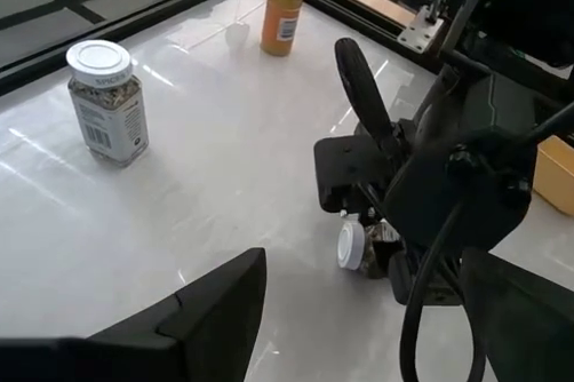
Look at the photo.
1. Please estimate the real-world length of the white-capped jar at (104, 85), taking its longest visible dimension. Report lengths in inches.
4.4
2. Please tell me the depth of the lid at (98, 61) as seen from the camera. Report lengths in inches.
11.4
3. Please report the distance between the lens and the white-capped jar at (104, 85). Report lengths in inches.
11.4
